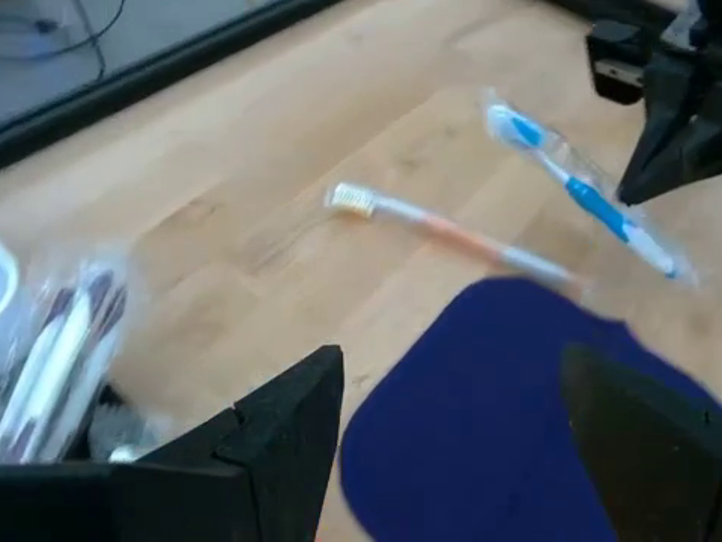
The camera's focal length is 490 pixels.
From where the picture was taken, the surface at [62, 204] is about 34.0 centimetres away.
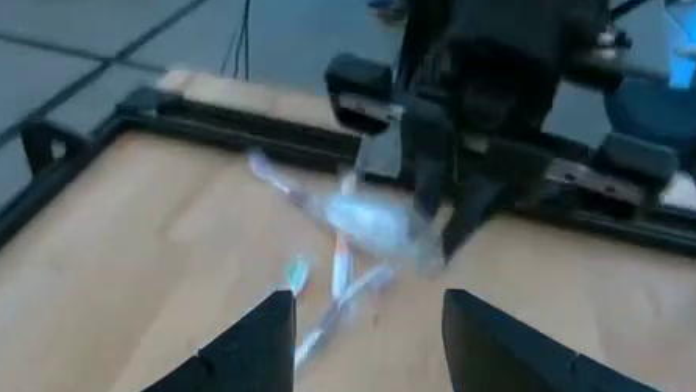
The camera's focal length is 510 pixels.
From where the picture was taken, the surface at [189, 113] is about 62.1 centimetres away.
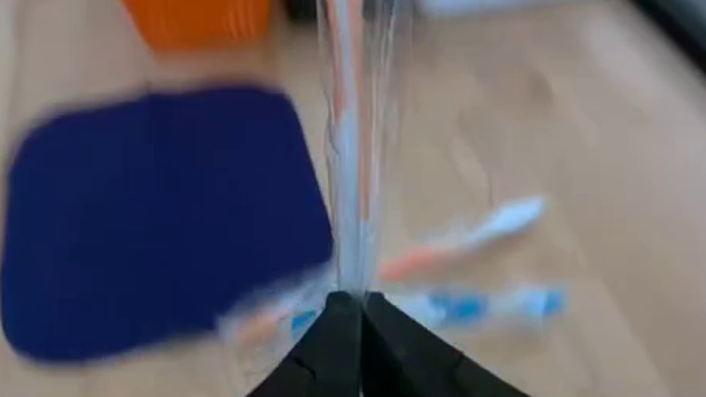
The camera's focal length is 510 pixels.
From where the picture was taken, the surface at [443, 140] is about 34.0 centimetres away.
